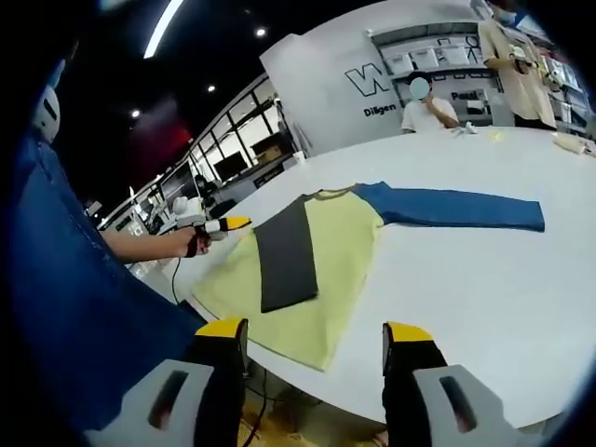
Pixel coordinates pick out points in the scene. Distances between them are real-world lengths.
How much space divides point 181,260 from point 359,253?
0.689 m

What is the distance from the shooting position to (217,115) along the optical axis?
400.9 centimetres

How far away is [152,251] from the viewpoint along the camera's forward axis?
34.1 centimetres

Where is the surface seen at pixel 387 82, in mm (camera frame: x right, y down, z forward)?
(1072, -2003, 1936)

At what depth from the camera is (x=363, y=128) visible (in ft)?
8.290

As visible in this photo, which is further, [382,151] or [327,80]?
[327,80]

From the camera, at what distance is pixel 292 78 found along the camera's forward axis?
233.6cm

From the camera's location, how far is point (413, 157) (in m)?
0.554

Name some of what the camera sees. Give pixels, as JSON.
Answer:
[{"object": "white table", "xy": [484, 289]}]

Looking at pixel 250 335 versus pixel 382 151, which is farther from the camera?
pixel 382 151

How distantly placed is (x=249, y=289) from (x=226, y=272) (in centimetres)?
11.6

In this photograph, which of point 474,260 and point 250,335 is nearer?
point 474,260

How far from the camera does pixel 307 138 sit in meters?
2.864

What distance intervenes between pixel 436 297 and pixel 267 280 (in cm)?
25.4

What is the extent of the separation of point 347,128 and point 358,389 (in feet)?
9.941

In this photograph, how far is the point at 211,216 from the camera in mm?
2986

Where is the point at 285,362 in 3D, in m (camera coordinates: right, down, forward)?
(-0.025, 0.146, 0.180)

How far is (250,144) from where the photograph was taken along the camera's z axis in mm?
4229
